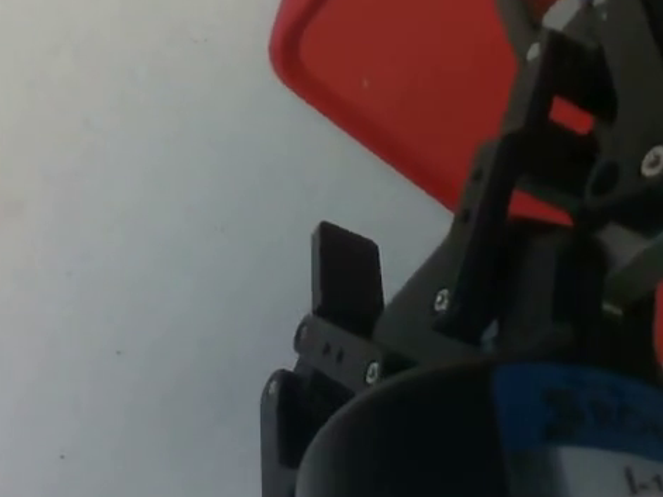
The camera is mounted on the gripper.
**Question:** The spot at (311,202) to the spot at (300,314), how far? Measure in cm. Just the number.
**Answer:** 8.7

**Question:** What distance is the spot at (327,27) from the camera at? Measure in cm. Just the number.
**Answer:** 45.3

**Question:** Tell which is farther away: the spot at (156,120) or the spot at (165,396).
**Answer:** spot at (165,396)

**Question:** Estimate how far from the lens the spot at (182,303) is. Measure in cm. Just the number.
**Answer:** 55.9

**Question:** How far off is the spot at (165,396) from the spot at (455,130)? Measure in cm. Just the number.
**Answer:** 28.0

